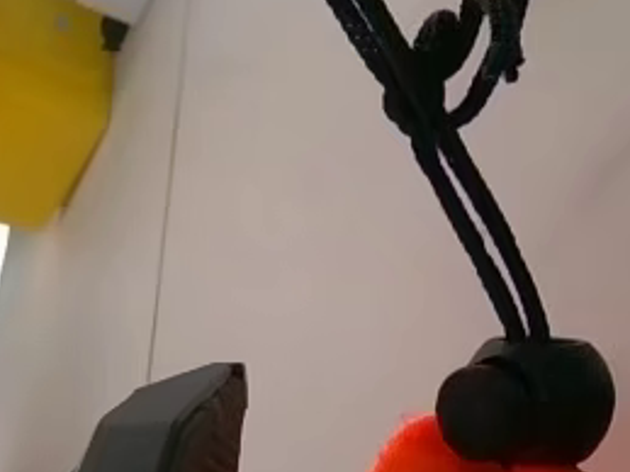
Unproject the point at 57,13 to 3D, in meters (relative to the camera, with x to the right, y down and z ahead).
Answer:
(-0.137, -0.118, 0.533)

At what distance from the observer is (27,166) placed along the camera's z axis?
522 mm

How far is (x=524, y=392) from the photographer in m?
0.098

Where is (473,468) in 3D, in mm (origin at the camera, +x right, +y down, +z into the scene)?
(17, 25, 102)

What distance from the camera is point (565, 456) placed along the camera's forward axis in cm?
10.0

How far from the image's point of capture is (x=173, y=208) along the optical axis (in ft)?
1.205

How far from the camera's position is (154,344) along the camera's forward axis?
344mm

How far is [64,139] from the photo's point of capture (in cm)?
51.3

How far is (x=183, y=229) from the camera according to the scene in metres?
0.348

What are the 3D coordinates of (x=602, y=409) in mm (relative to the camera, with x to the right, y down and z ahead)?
(31, 19, 100)

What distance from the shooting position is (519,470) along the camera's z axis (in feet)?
0.338

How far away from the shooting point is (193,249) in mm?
333
